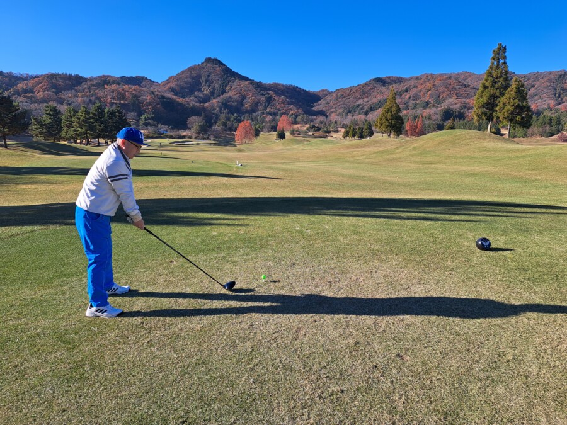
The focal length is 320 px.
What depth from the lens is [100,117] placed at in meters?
75.3

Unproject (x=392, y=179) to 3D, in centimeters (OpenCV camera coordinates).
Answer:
(1030, -315, 3000)

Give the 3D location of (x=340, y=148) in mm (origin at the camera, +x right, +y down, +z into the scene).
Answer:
(13537, -15257, 75562)

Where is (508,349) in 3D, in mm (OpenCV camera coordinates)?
(2591, 1577, 3672)

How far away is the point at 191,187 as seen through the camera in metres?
22.6

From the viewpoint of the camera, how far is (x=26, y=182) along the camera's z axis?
76.5ft

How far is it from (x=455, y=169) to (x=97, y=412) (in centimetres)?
3864

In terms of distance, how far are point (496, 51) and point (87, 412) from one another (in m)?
76.0

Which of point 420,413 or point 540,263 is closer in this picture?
point 420,413

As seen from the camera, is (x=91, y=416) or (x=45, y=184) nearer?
(x=91, y=416)

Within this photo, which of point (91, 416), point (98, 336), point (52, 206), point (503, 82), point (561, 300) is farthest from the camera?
point (503, 82)

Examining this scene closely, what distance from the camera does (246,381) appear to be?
10.6ft

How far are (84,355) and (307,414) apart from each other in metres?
2.62

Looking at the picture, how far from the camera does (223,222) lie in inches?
392

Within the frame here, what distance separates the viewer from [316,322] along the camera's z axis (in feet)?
14.4

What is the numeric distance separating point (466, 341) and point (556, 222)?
8336mm

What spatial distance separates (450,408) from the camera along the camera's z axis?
289 centimetres

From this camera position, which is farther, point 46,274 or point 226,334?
point 46,274

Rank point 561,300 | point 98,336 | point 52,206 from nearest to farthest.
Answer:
1. point 98,336
2. point 561,300
3. point 52,206

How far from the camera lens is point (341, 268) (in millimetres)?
6270

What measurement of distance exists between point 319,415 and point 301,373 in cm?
54

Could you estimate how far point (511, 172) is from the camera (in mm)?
28891

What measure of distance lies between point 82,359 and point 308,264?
407 cm
